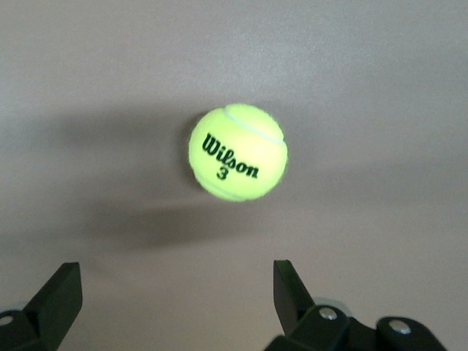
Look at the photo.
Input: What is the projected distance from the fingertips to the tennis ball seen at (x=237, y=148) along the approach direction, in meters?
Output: 0.048
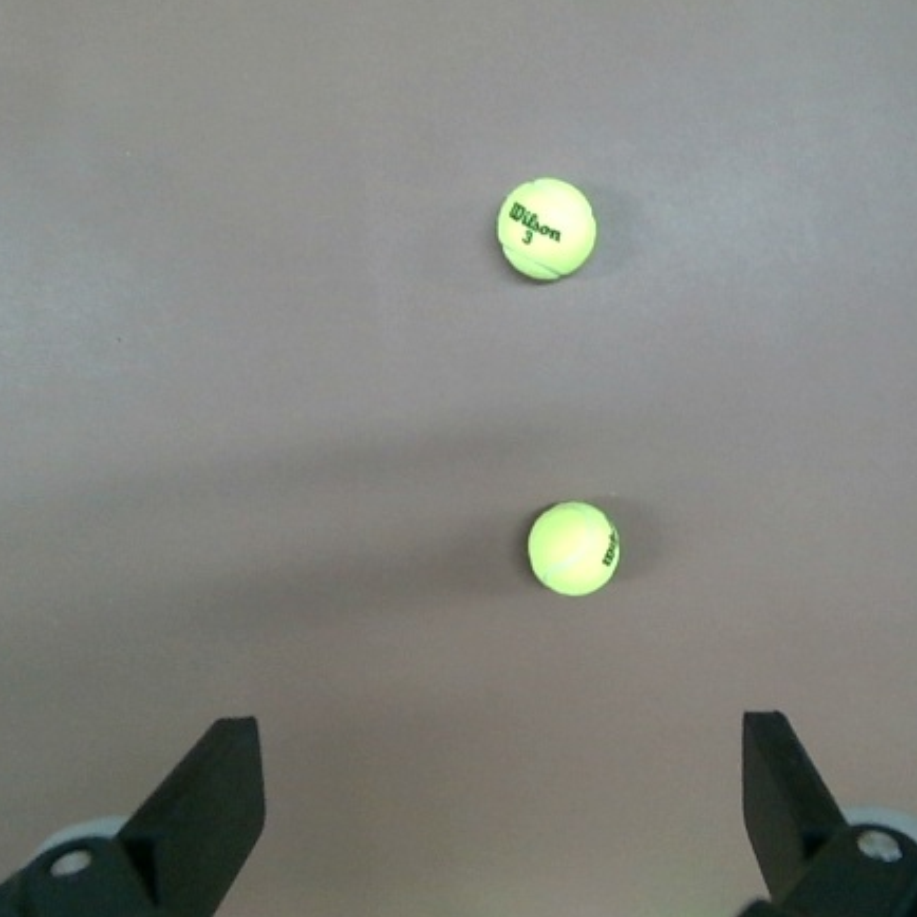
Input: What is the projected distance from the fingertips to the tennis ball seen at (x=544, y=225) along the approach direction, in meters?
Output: 0.403
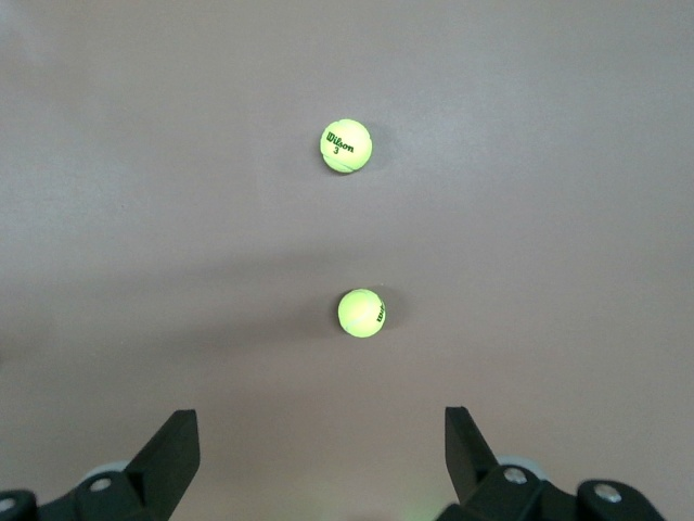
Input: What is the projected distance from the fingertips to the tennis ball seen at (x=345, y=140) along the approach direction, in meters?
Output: 0.391
